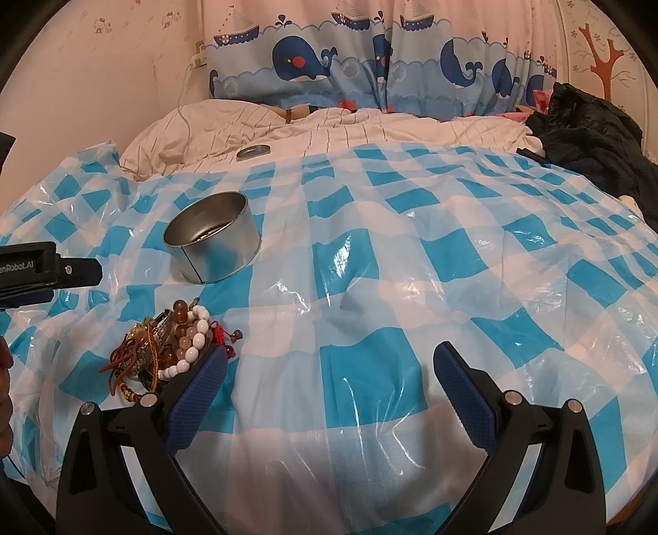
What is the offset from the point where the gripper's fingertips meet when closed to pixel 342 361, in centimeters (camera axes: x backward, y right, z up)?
(-0.7, 0.6, -1.1)

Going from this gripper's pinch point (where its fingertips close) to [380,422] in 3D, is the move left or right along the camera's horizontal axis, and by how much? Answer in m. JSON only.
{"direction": "right", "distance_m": 0.023}

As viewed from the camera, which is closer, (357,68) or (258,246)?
(258,246)

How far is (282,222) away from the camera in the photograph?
0.928ft

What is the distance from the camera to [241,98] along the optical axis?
0.843 metres

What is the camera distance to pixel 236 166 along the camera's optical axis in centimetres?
54.3

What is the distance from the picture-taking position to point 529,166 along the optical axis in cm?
45.5

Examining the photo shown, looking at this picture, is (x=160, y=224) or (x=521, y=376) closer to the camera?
(x=521, y=376)

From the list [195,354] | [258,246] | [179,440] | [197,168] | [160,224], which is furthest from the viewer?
[197,168]

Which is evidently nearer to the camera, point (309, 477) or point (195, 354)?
point (309, 477)

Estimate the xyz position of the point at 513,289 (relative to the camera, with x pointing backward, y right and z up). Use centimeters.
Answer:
(-16.5, 14.8, -1.1)

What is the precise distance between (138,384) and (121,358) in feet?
0.088

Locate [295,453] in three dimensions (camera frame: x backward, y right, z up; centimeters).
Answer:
(-9.4, -1.6, -8.1)

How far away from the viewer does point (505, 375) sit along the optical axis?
0.104 m

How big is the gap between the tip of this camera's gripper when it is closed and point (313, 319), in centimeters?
4.8

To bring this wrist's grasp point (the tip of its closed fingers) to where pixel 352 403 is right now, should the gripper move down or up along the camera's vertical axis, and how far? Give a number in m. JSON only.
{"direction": "down", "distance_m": 0.026}

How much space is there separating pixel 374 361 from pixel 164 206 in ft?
1.200

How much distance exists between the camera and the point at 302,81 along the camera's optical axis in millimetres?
808

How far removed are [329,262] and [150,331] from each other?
152 millimetres

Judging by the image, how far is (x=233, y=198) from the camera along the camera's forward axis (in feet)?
0.850

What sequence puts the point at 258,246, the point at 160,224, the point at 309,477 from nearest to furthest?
the point at 309,477 < the point at 258,246 < the point at 160,224

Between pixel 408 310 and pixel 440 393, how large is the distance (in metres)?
0.067

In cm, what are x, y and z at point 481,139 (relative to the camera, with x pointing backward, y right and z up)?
(-59.1, 46.5, 42.1)

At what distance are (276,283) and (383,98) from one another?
0.980m

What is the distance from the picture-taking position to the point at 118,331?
0.576ft

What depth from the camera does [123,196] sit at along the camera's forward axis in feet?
1.260

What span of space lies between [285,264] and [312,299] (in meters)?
0.044
